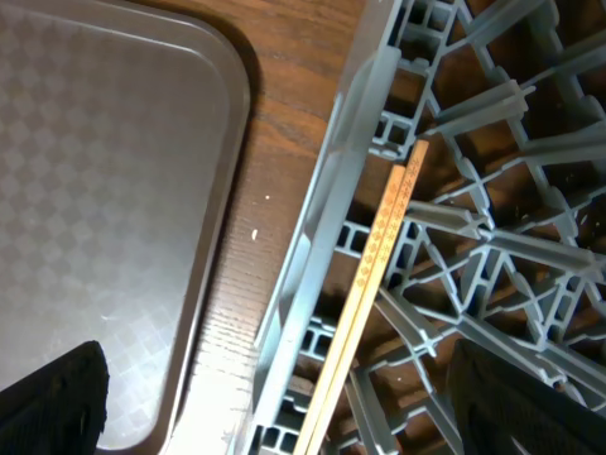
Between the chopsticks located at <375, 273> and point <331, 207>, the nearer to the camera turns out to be point <331, 207>.
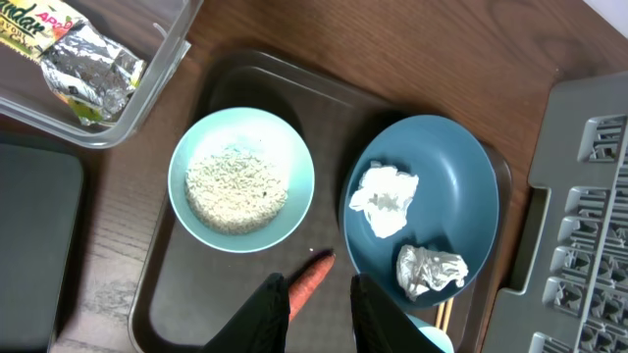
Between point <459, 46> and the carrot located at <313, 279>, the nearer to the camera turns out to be the carrot located at <313, 279>.
